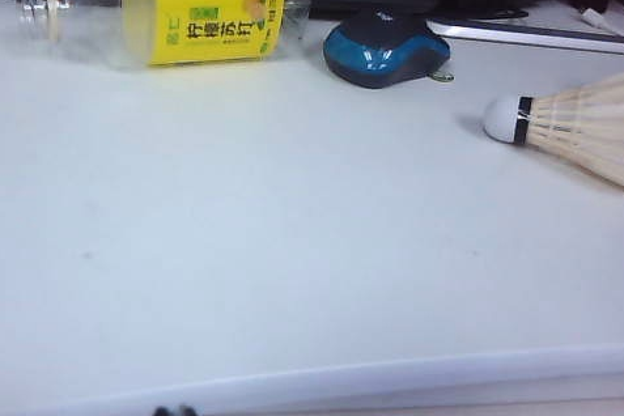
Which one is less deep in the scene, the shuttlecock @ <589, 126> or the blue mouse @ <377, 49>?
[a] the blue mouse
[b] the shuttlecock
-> b
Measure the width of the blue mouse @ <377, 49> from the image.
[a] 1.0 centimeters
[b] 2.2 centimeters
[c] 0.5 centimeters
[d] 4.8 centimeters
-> d
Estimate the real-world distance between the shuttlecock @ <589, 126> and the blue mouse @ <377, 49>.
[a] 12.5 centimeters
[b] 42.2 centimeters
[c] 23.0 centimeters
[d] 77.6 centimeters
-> a
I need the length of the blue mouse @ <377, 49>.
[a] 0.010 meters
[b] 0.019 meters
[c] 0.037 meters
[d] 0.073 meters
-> d
